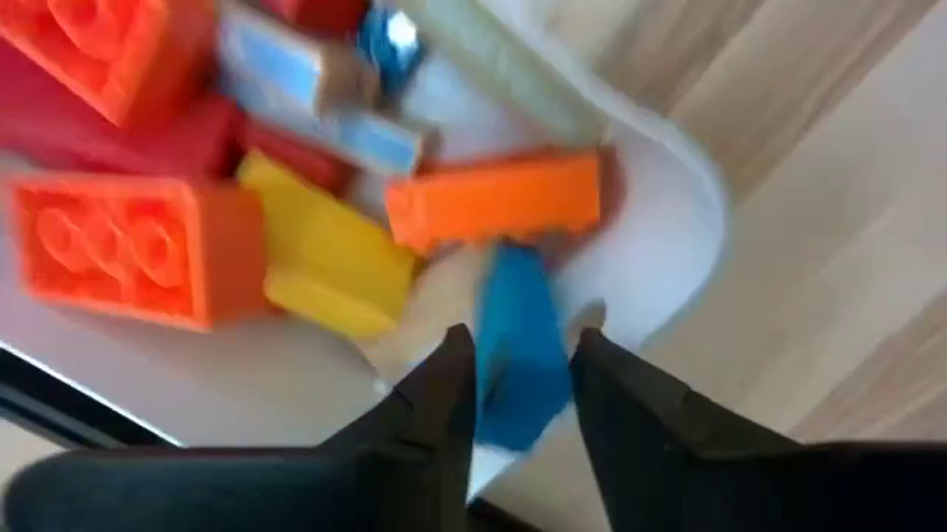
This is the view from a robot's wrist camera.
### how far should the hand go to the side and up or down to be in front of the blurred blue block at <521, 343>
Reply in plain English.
Go 0.1 cm left and 0.5 cm up.

